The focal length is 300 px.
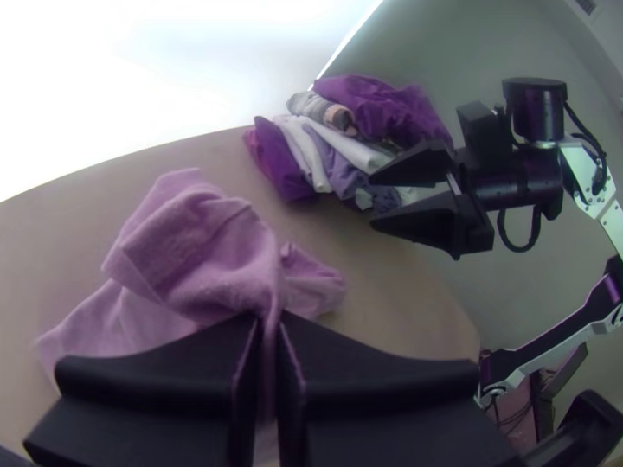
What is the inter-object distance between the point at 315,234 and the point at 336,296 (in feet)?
0.418

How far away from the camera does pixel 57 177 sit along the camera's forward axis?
252 mm

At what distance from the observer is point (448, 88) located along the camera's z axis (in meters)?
0.791

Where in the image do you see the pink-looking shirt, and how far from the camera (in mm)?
(200, 251), 109 mm

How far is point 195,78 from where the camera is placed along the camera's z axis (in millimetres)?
520

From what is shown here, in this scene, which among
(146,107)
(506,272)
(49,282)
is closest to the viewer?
(49,282)

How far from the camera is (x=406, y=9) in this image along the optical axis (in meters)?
0.711

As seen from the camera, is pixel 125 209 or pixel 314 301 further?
pixel 314 301

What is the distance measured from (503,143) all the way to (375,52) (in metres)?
0.791

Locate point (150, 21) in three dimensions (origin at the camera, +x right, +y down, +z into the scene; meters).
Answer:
(-0.235, -0.339, 0.328)

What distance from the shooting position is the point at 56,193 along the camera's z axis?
0.801 feet

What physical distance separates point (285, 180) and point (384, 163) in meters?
0.156

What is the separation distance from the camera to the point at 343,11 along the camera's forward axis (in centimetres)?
68.9

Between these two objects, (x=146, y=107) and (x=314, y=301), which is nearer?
(x=314, y=301)

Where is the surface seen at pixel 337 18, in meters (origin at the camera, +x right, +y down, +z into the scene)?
(0.102, -0.621, 0.703)

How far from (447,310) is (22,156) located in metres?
0.897

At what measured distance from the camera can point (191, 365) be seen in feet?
0.160

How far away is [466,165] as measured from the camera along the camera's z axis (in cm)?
25.1
